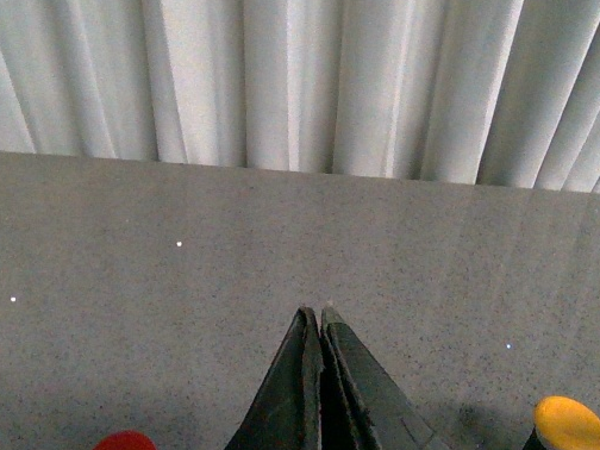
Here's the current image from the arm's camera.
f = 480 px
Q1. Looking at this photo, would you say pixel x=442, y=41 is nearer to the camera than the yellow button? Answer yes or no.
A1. No

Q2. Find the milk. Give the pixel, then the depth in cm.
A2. I can't find the milk in this picture.

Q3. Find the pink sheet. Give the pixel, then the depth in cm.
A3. I can't see the pink sheet here.

